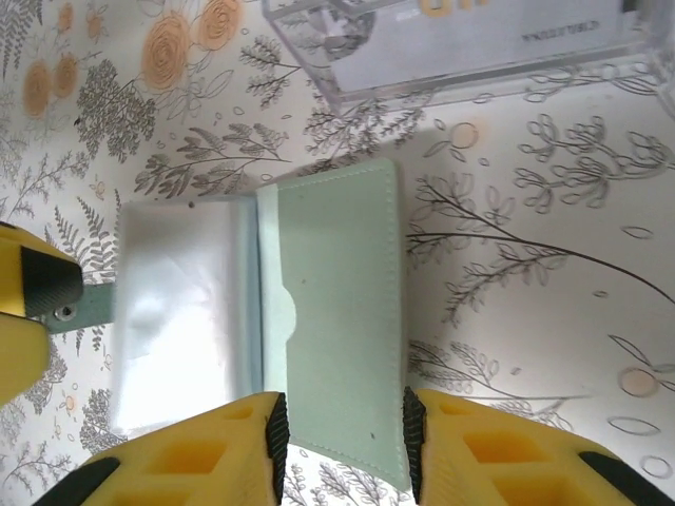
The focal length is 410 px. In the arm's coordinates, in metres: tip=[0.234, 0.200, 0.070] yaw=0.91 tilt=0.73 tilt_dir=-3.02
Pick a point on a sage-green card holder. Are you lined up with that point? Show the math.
Sage-green card holder: pixel (329, 226)
Spot straight below the gripper: (434, 361)
Offset right in the picture ≈ -0.034 m
Offset up in the picture ≈ 0.049 m
Picture right, in the arm's axes = (cos(yaw), sin(yaw)) = (cos(0.91), sin(0.91)) = (0.614, 0.790)
Picture up, in the arm's axes = (-sin(yaw), cos(yaw)) = (-0.790, 0.614)
Move = offset right × picture right + offset up × picture up = -0.034 × (0.614, 0.790) + 0.049 × (-0.790, 0.614) = (-0.060, 0.003) m
New position = tip + move = (0.234, 0.200) + (-0.060, 0.003) = (0.174, 0.203) m
Length of the move = √((-0.060)² + 0.003²) = 0.060 m
Lined up (within 0.02 m)? 0.060 ≥ 0.02, so no
